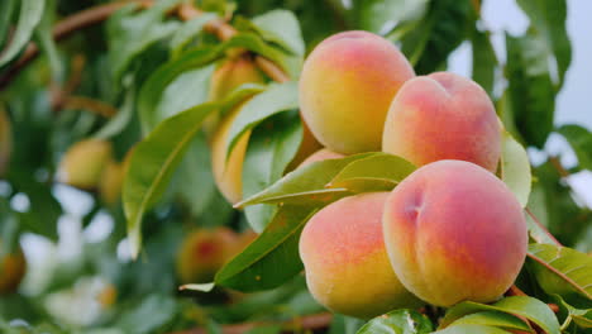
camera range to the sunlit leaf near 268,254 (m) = 0.56
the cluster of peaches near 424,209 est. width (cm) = 10
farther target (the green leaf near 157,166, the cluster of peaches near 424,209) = green leaf
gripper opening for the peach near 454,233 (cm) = 7
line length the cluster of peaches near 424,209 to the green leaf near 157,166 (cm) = 24
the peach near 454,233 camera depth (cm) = 47
